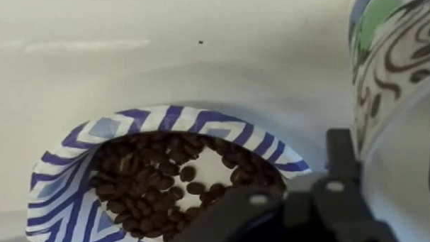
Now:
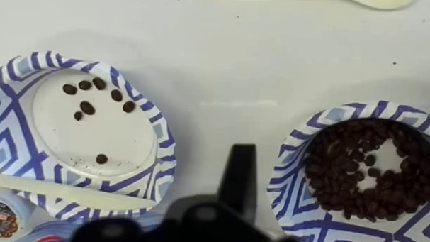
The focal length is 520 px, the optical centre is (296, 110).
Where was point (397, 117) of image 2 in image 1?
[199, 129]
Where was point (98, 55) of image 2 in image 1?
out of view
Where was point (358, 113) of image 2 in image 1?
[138, 125]
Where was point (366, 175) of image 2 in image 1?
[185, 192]
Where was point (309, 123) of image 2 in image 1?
[66, 142]
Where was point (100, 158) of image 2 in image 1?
out of view
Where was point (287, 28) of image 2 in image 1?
out of view
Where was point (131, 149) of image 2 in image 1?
out of view
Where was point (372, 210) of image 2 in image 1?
hidden
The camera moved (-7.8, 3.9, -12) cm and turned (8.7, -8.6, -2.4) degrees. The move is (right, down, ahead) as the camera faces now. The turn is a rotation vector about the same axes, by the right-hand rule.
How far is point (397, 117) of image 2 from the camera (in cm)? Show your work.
Same point in image 1: (199, 129)
Lens distortion: small
Without the rotation = (199, 129) rotated by (-8.7, 8.6, 2.4) degrees = (275, 206)
Shift in x = 275 - 397 = -122 px
Pixels from centre = 275 - 296 = -21 px
Depth = (focal length × move right - pixels from centre × move ahead) / shift = (520 × (-7.8) - (-21) × (-12)) / (-122) = (-4056 - 252) / (-122) = -4308 / (-122) = 35.3 cm
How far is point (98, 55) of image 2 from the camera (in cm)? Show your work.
Same point in image 1: out of view, so can't triangulate
Depth by eye ≈ 39.2 cm
